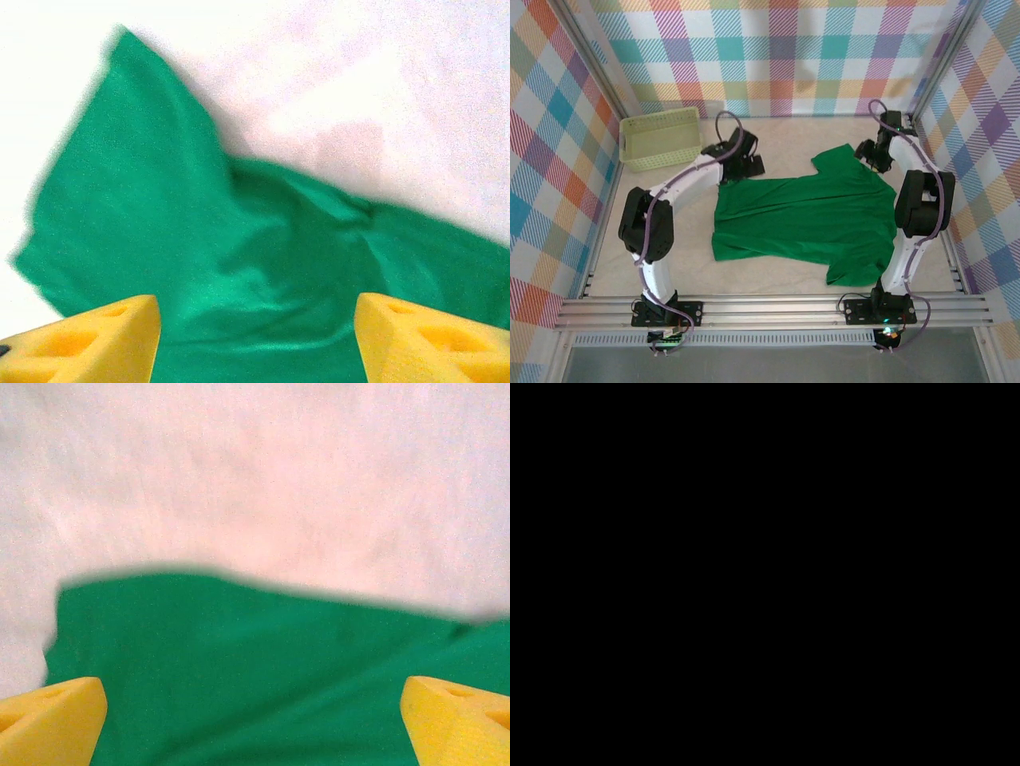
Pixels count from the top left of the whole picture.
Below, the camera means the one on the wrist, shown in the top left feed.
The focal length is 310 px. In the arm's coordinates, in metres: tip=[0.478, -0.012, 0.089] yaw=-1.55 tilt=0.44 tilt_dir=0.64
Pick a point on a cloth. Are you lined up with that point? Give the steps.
Cloth: at (159, 199)
Spot straight below the gripper: (292, 247)
Gap right in the picture ≈ -0.077 m
Gap up in the picture ≈ 0.023 m
Picture right, in the arm's axes = (cos(yaw), sin(yaw)) = (cos(-1.55), sin(-1.55)) = (0.021, -1.000)
Picture up, in the arm's axes = (-sin(yaw), cos(yaw)) = (1.000, 0.021)
Move = gap right * picture right + gap up * picture up = -0.077 * (0.021, -1.000) + 0.023 * (1.000, 0.021) = (0.021, 0.077) m
New position = tip + move = (0.478, -0.012) + (0.021, 0.077) = (0.499, 0.065) m
Length of the move = sqrt(0.021^2 + 0.077^2) = 0.080 m
Lined up (within 0.02 m)? 0.080 >= 0.02, so no
